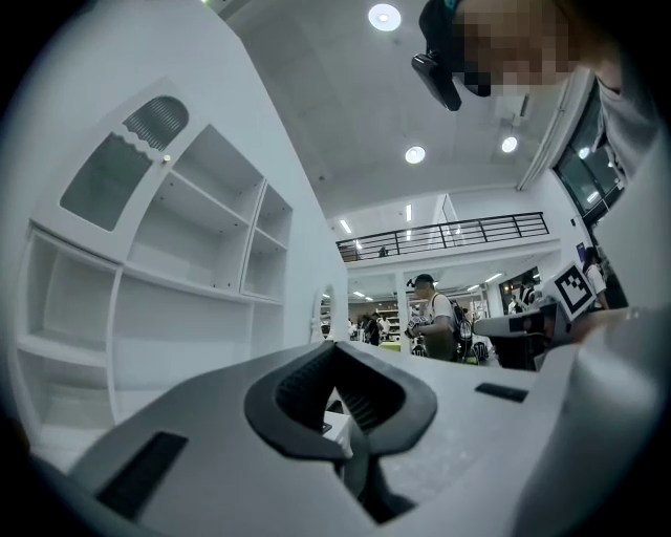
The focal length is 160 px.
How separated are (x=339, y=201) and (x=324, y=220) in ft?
11.401

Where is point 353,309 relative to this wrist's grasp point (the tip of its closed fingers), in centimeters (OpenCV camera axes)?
(77.0, 178.7, 641.7)

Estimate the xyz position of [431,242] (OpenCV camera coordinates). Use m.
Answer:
(2.799, -0.687, 4.197)

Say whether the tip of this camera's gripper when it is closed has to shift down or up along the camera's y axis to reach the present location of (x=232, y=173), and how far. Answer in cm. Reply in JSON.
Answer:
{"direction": "up", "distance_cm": 55.1}

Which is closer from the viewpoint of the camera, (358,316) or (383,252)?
(383,252)

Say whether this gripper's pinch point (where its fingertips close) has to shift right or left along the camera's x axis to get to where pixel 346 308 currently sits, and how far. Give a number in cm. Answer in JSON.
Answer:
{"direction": "right", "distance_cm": 18.1}

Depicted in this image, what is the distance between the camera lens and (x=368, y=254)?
15.354 feet

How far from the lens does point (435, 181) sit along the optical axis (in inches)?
174.67

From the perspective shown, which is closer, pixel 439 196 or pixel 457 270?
pixel 457 270

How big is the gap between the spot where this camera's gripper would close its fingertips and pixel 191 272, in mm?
798

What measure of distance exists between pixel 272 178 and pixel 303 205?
0.533 metres

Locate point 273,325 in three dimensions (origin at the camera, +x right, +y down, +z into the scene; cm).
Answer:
(-34.4, 32.9, 81.6)

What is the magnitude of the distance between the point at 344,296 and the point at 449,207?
510.1 centimetres

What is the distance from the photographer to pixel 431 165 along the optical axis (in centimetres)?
444.0

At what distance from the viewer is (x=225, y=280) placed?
61.4 centimetres

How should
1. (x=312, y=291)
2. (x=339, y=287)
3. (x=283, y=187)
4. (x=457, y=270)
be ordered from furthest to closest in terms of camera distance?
(x=457, y=270), (x=339, y=287), (x=312, y=291), (x=283, y=187)

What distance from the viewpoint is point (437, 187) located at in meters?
4.430

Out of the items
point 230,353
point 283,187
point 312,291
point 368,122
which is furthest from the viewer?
point 368,122

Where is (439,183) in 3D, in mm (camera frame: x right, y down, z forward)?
(3496, -2795, 4399)

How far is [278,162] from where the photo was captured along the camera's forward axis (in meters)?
1.284

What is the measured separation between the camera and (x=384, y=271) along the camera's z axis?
426.9 cm

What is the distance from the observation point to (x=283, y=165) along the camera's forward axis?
136.7 centimetres

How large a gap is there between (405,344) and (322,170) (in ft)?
19.326

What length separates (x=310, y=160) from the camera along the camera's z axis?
4.598 meters

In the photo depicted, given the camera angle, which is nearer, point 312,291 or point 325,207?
point 312,291

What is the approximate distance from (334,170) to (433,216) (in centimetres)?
419.1

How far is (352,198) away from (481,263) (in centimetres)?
444.8
